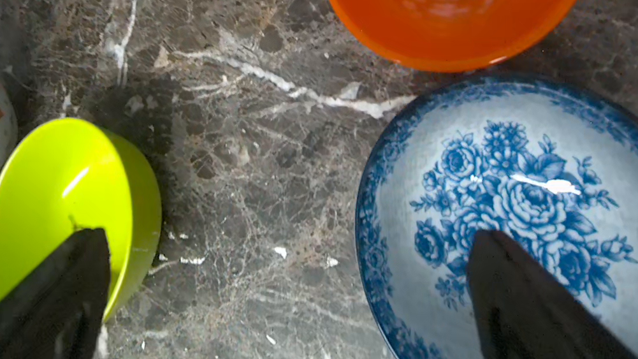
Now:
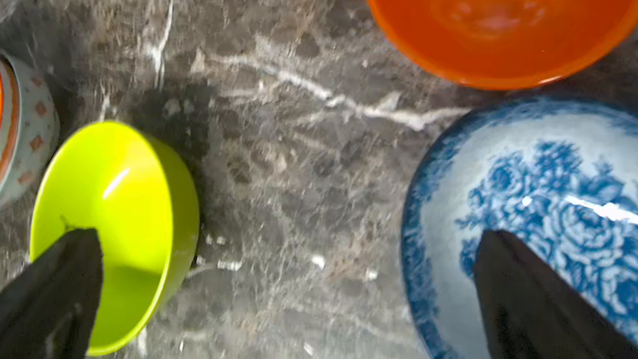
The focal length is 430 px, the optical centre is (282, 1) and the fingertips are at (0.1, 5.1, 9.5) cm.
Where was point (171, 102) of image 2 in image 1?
[134, 99]
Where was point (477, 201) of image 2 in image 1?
[432, 183]
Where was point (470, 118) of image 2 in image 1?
[422, 100]
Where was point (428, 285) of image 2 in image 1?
[383, 265]
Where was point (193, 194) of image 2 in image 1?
[155, 191]
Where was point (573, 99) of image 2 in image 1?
[516, 79]
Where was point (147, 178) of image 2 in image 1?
[107, 176]
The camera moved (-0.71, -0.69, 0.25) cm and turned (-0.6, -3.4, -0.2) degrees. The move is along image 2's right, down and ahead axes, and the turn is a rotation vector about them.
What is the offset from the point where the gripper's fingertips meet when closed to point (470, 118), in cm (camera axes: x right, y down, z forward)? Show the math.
Same point in image 1: (422, 100)
Lens distortion: small
With the camera's turn undone = (422, 100) rotated by (0.6, 3.4, 0.2) degrees = (450, 98)
Parallax in x = 450 − 470 = -20 px
Pixels from centre = 450 − 282 = 168 px
Depth = (focal length × move right − pixels from centre × move ahead) ÷ parallax = (430 × (-0.71) − 168 × 0.25) ÷ (-20) = (-305.3 − 42) ÷ (-20) = -347.3 ÷ (-20) = 17.4 cm
Right of the camera ≈ 7.6 cm
Down from the camera ≈ 4.4 cm
Offset = (right, down, depth) − fingertips = (7.6, 4.4, 17.4) − (0.1, 5.1, 9.5) = (7.5, -0.7, 7.9) cm
Between the fingers? no
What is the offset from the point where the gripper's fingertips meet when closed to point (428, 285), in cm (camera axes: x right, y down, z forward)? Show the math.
Same point in image 1: (383, 265)
Lens distortion: small
With the camera's turn undone = (383, 265) rotated by (0.6, 3.4, 0.2) degrees = (409, 263)
Parallax in y = 263 − 285 = -22 px
Pixels from centre = 263 − 1 = 262 px
Depth = (focal length × move down − pixels from centre × move ahead) ÷ parallax = (430 × (-0.69) − 262 × 0.25) ÷ (-22) = (-296.7 − 65.5) ÷ (-22) = -362.2 ÷ (-22) = 16.5 cm
Right of the camera ≈ 5.6 cm
Down from the camera ≈ 10.2 cm
Offset = (right, down, depth) − fingertips = (5.6, 10.2, 16.5) − (0.1, 5.1, 9.5) = (5.5, 5.1, 7.0) cm
Between the fingers? no
